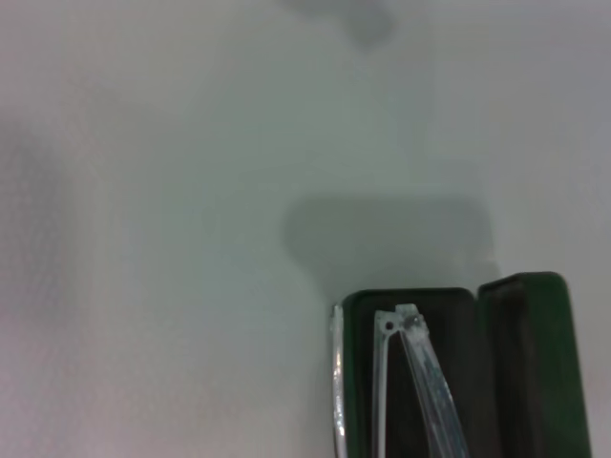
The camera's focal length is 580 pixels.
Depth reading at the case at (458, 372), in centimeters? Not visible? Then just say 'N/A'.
25
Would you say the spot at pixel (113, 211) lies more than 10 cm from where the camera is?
Yes
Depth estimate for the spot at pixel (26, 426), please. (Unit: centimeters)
22
